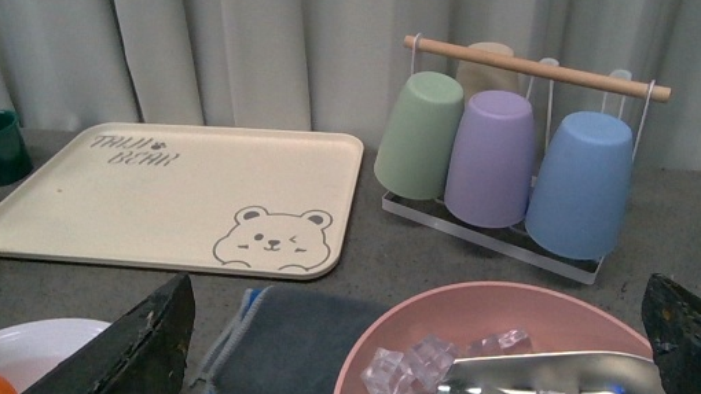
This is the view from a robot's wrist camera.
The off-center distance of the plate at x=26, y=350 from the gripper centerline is 0.27 m to the left.
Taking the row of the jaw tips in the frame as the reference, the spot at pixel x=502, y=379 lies below it.
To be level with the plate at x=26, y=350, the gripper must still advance 0.21 m.
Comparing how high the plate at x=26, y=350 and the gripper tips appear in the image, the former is lower.
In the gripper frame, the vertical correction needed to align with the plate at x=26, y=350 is 0.26 m down.
